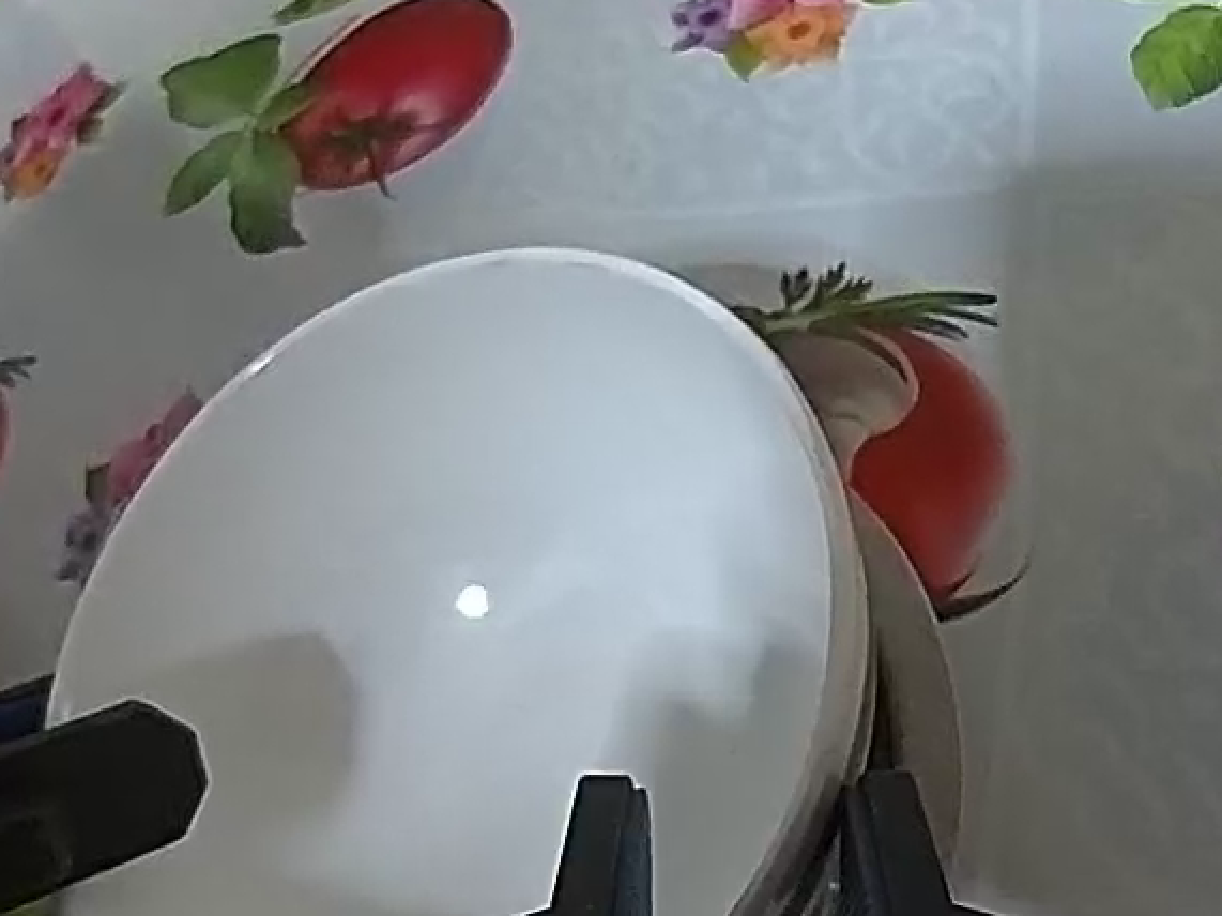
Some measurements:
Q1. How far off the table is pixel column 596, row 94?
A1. It's 0 millimeters up.

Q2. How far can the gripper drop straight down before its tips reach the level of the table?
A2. The drop is 61 millimeters.

